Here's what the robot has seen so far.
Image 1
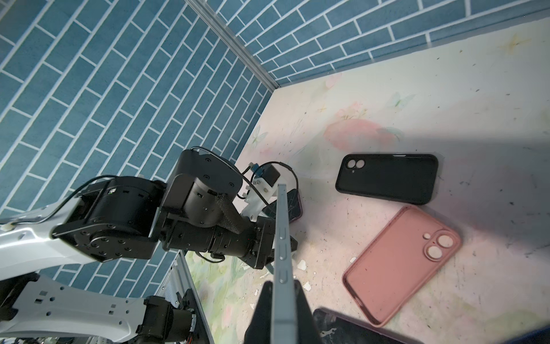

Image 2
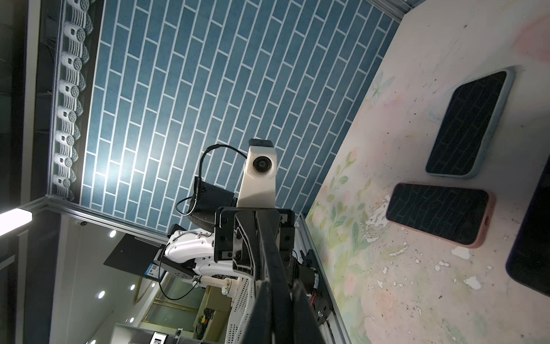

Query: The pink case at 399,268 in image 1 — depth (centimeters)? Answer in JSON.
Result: {"answer_cm": 26.1}
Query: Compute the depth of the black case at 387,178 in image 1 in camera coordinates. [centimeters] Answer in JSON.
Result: {"answer_cm": 32.0}
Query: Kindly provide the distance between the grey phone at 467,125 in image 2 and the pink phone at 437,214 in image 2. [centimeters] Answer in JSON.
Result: {"answer_cm": 13.5}
